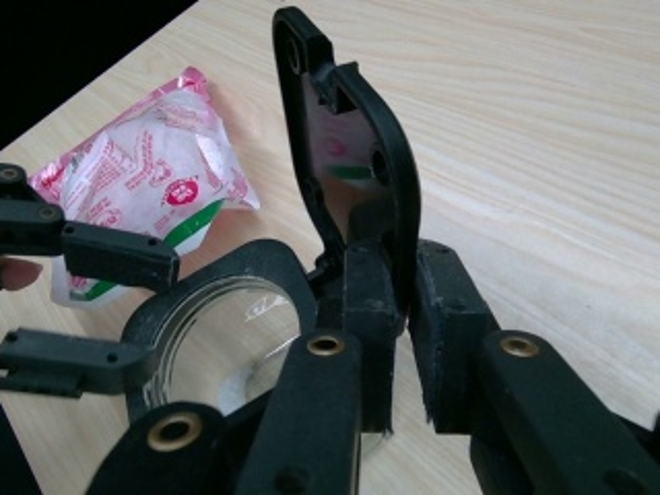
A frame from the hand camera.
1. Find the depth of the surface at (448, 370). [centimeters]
It's about 7.5cm away.
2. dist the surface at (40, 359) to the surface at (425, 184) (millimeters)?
Just about 207mm.
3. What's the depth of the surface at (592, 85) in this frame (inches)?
Approximately 10.7in.
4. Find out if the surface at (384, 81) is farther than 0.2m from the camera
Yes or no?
yes
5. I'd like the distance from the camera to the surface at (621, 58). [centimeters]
Around 27.5cm.
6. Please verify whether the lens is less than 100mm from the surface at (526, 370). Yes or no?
yes
